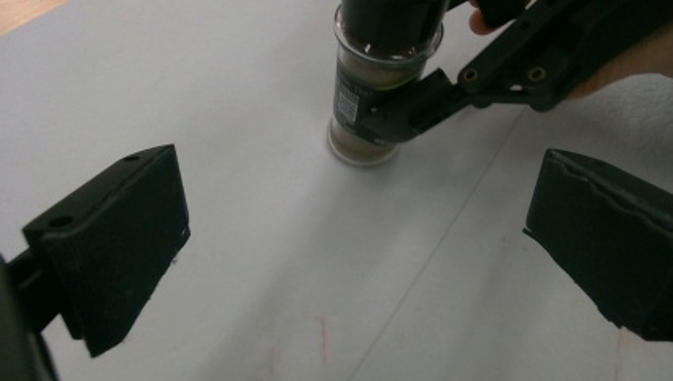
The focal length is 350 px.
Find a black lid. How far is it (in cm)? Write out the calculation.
Pixel: (394, 24)
Edges: (345, 24), (438, 24)
Size in pixels = 438 − 345 = 93 px
Actual size ≈ 3.2 cm
Depth = focal length × actual size / size in pixels = 350 × 3.2 / 93 = 12.0 cm
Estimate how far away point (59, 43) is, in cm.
22.1
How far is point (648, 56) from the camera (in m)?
0.12
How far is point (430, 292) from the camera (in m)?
0.16
